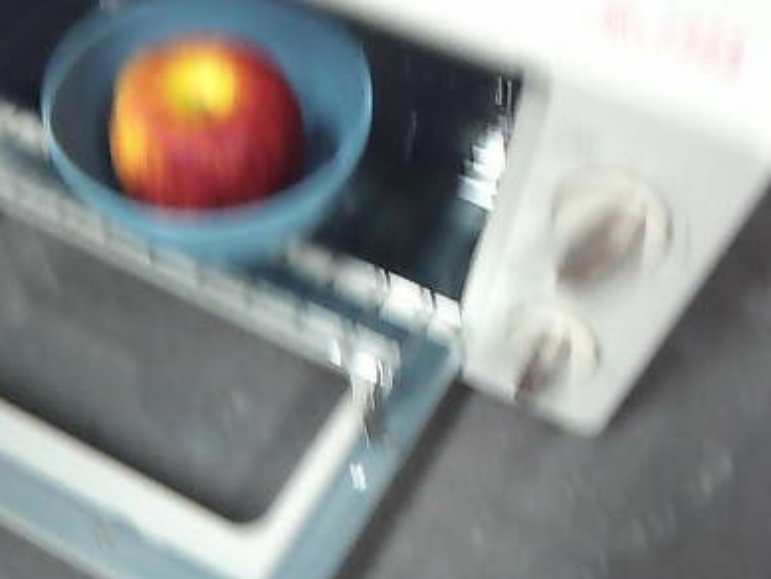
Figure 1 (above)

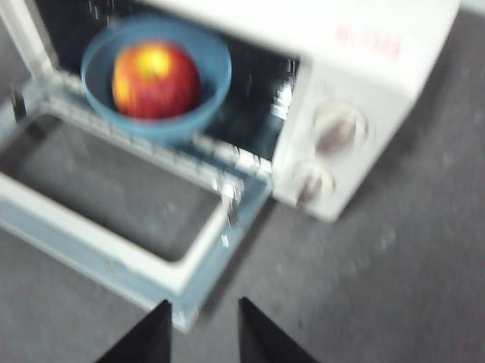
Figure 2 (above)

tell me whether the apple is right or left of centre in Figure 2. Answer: left
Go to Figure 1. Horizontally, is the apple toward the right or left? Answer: left
